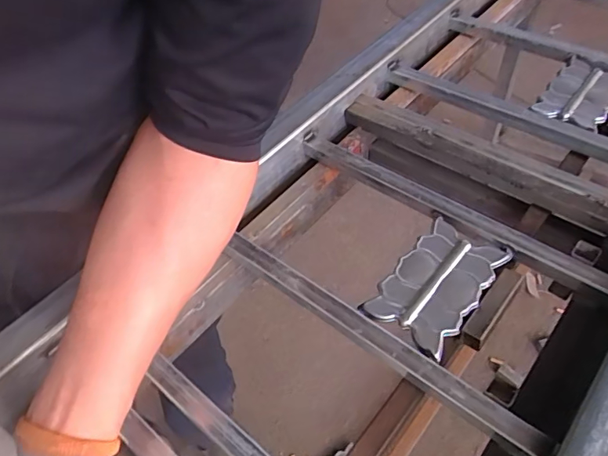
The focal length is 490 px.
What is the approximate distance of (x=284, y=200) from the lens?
1.832 feet

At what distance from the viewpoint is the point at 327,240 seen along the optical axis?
1.679 metres

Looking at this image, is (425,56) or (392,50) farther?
(425,56)

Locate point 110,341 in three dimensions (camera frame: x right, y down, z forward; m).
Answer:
(-0.128, 0.075, 0.324)

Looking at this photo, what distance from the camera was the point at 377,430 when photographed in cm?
38.5

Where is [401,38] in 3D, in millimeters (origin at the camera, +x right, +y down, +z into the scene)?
(135, -262, 673)

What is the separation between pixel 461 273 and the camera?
45.0 cm

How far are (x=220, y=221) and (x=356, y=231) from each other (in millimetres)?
1316

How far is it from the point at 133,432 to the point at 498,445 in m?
0.282

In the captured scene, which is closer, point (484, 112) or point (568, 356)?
point (568, 356)

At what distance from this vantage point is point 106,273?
33.0 cm

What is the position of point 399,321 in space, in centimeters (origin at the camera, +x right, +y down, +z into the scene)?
(8.3, 8.2, 42.6)

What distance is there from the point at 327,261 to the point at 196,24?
1416 millimetres

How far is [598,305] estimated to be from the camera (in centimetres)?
42.2

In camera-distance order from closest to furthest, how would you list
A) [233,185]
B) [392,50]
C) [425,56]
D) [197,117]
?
[197,117] → [233,185] → [392,50] → [425,56]

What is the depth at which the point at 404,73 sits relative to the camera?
2.306 feet

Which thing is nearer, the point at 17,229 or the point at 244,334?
the point at 17,229

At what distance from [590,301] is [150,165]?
0.387m

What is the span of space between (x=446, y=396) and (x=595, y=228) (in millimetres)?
256

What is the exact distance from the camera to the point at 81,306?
1.085 ft

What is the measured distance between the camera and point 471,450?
3.846ft

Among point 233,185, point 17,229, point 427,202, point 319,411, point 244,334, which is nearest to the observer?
point 233,185

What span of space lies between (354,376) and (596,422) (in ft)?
3.258
